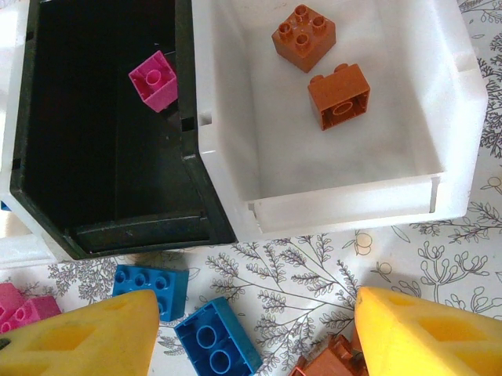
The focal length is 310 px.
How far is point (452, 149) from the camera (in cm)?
13.3
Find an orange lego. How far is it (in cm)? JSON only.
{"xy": [337, 360], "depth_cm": 15.3}
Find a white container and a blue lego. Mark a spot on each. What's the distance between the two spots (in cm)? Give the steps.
White container: pixel (396, 164), depth ≈ 19.2 cm
Blue lego: pixel (215, 341), depth ≈ 18.1 cm
Offset across the image ≈ 15.5 cm
Depth offset = 19.2 - 18.1 = 1.1 cm
Distance = √(offset across the image² + depth offset²) = √(15.5² + 1.1²) = 15.5 cm
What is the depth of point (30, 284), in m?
0.26
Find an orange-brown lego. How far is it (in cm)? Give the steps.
Pixel: (303, 38)
Edge pixels: (286, 20), (324, 54)
Size in pixels = √((324 - 286)² + (54 - 20)²) = 51 px
Actual size ≈ 3.4 cm
Depth = focal length × actual size / size in pixels = 310 × 3.4 / 51 = 20.7 cm
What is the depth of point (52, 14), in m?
0.21
